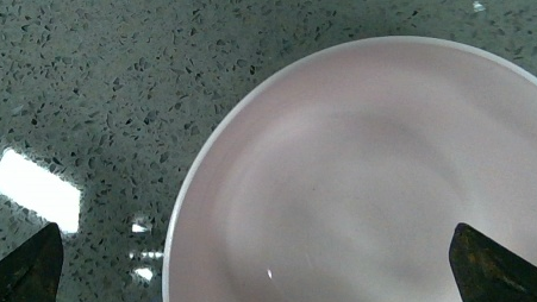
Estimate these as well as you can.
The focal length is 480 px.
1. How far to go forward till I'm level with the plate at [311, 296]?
3.0cm
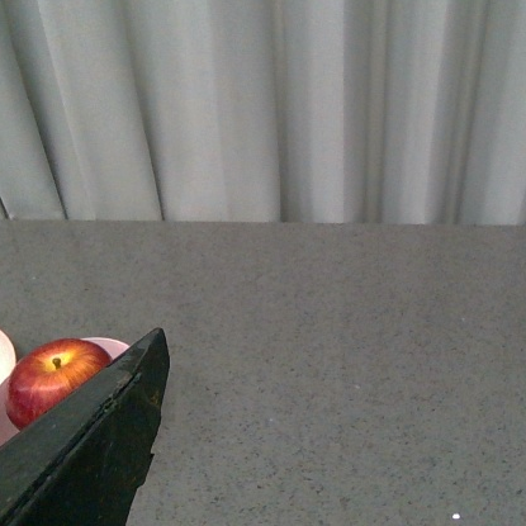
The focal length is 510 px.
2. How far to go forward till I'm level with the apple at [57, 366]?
19.4cm
